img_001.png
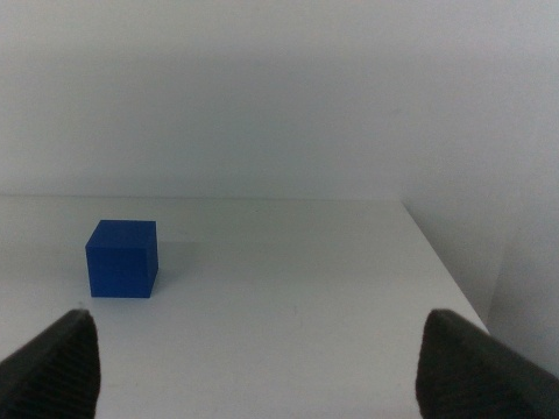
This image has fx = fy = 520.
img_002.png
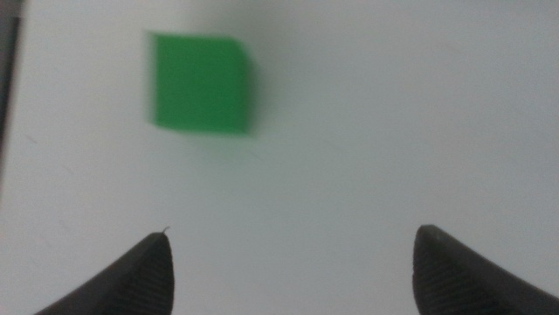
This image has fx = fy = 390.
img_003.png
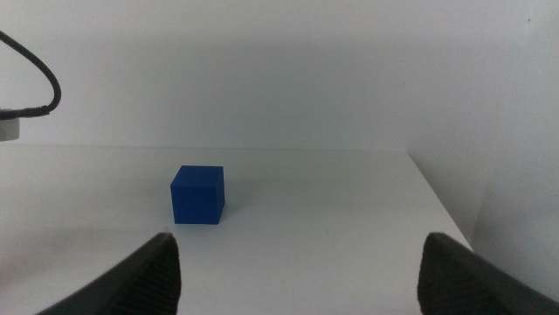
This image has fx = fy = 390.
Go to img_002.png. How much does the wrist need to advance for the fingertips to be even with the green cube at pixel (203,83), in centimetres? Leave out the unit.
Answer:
10.6
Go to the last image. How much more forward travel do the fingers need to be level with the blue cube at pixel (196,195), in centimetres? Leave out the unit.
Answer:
29.6
